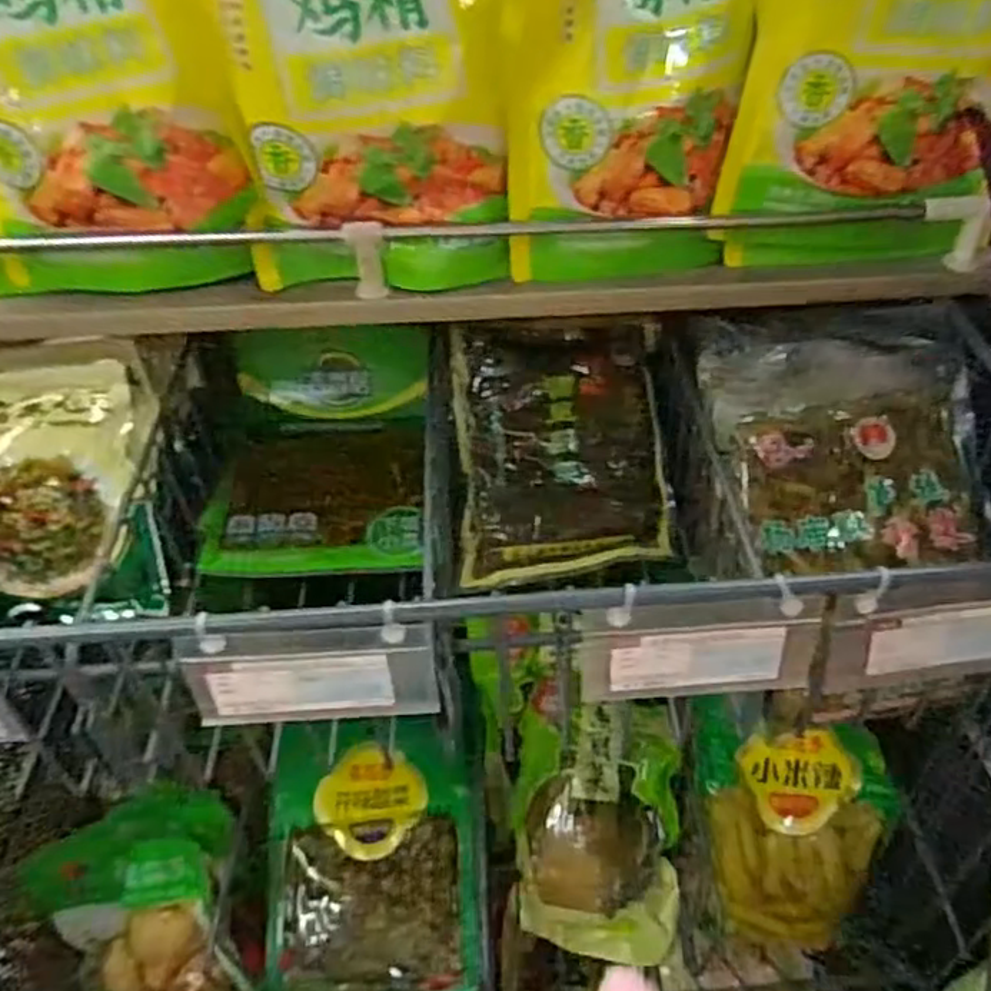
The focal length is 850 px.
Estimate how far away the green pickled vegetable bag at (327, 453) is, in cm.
55.9
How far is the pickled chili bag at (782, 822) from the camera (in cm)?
62.8
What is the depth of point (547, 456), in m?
0.523
